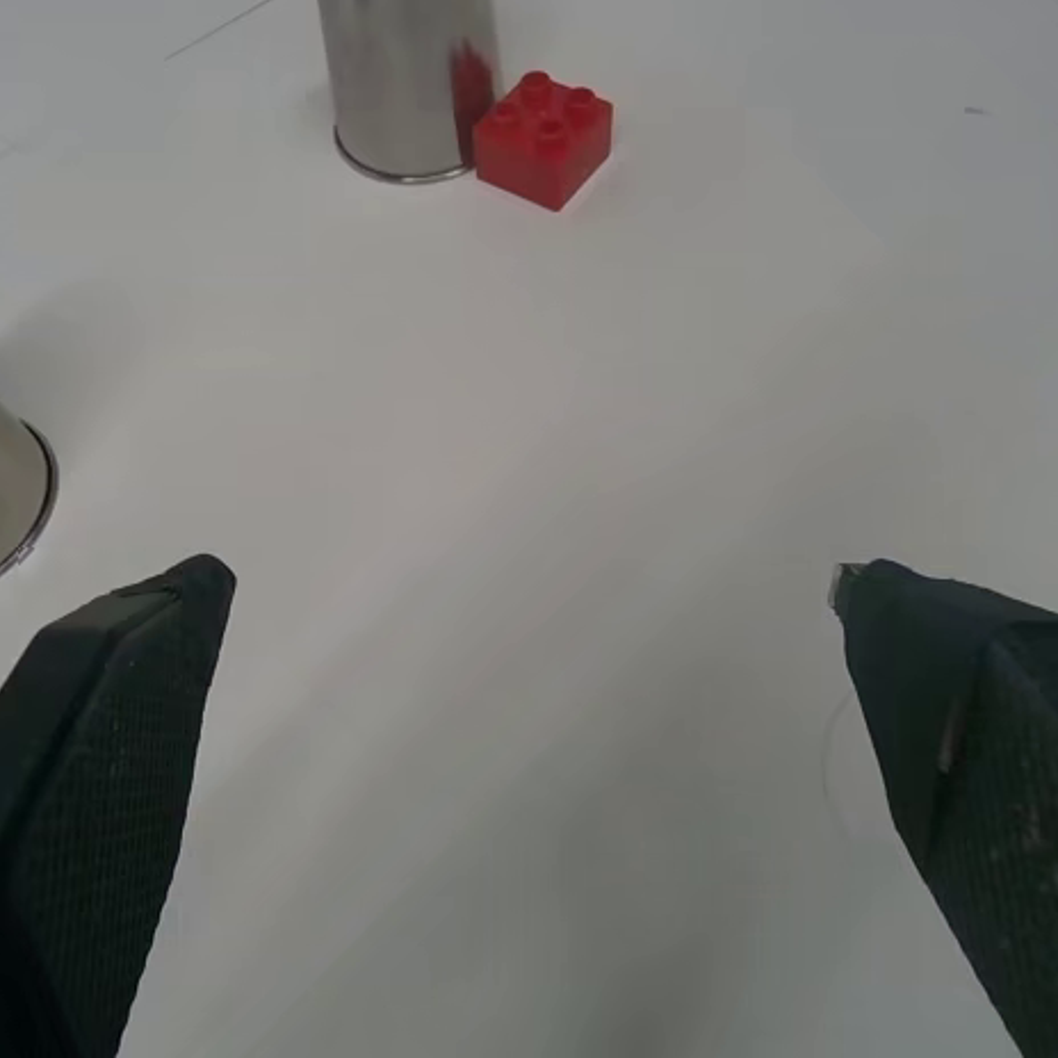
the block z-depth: 0.248 metres
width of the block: 0.035 metres
